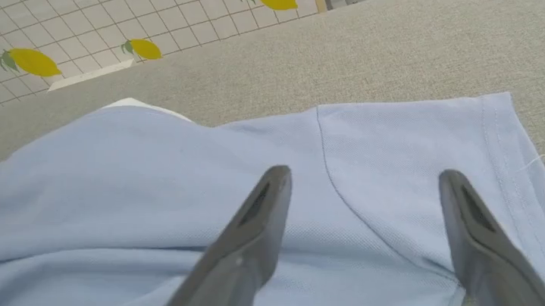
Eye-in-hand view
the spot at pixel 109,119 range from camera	257 mm
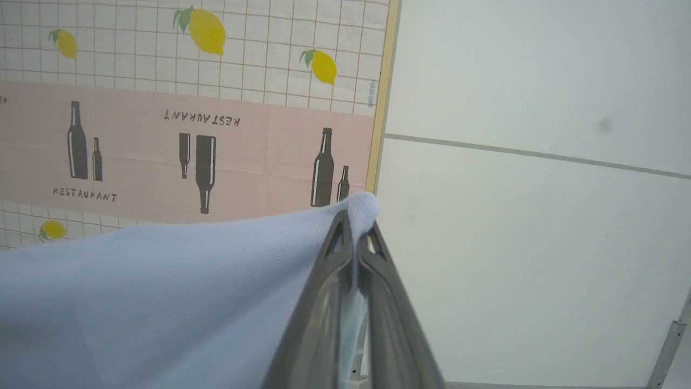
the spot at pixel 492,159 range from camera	678 mm
